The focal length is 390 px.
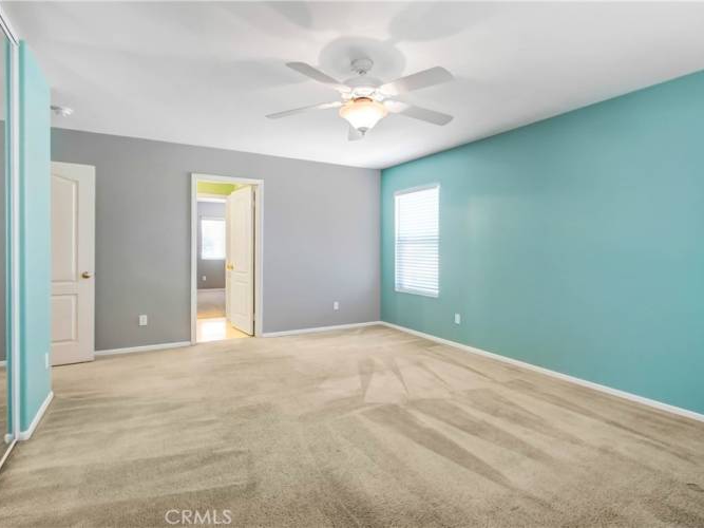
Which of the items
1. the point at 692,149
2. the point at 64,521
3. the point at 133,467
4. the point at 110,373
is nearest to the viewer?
the point at 64,521

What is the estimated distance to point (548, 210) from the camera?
3.89 m

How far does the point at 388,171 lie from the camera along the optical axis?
6.22m

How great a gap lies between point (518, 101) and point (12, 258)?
12.9 ft

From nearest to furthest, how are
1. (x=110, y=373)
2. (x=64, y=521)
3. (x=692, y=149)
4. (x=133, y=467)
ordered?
(x=64, y=521) < (x=133, y=467) < (x=692, y=149) < (x=110, y=373)

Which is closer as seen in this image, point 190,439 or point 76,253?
point 190,439

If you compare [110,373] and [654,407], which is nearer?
[654,407]

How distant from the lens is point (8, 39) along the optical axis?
2271 mm

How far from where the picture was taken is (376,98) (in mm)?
2759

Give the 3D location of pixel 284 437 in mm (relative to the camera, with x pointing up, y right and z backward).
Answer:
(-1141, -446, -2536)

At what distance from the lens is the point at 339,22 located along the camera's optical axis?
2222 mm

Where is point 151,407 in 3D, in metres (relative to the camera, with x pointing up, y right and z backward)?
(-1.12, -1.57, -3.00)

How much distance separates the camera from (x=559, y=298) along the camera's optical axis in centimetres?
380

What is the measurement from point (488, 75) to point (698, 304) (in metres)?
2.30

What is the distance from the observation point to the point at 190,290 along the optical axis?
4898 millimetres

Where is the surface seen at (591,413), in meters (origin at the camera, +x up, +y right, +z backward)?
(-1.13, 1.81, -2.95)

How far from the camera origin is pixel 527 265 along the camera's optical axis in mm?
4108

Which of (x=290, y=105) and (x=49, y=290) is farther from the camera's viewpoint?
(x=290, y=105)

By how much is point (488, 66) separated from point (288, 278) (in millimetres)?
3779

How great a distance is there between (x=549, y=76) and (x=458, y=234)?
2242 millimetres

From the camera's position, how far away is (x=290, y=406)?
3.05 meters

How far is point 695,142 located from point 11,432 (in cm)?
504

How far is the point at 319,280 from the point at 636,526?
4.57 metres
